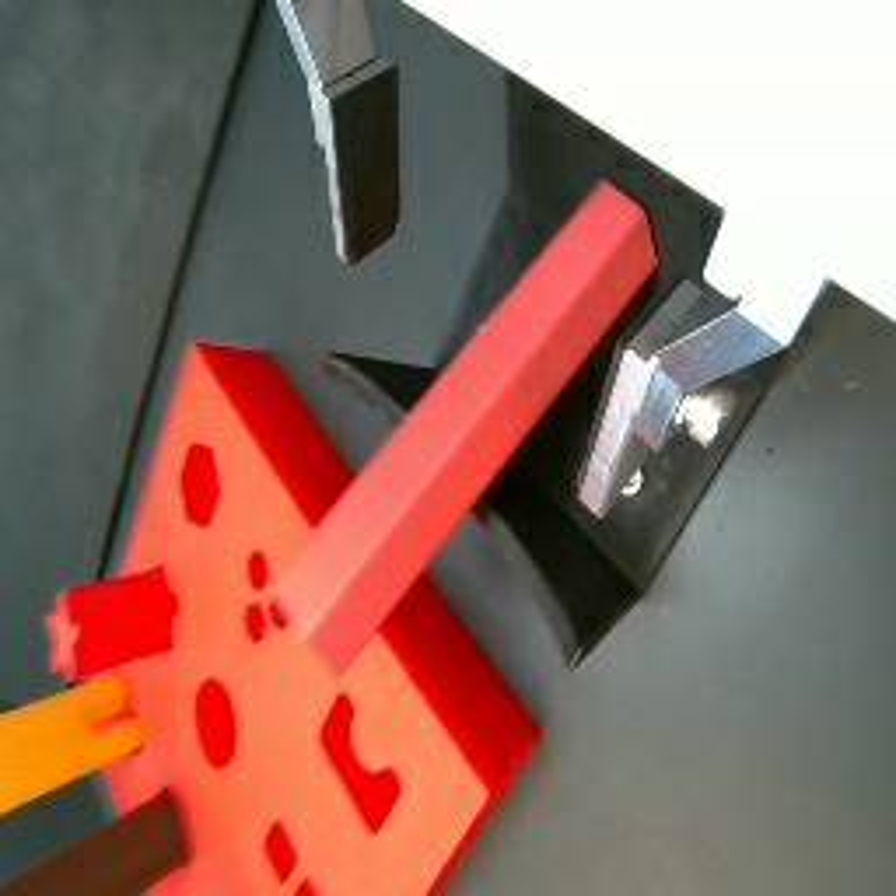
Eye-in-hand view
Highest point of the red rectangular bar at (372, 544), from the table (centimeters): 11.4
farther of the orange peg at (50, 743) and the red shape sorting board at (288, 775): orange peg
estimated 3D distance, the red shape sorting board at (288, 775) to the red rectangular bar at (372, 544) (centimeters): 14.6
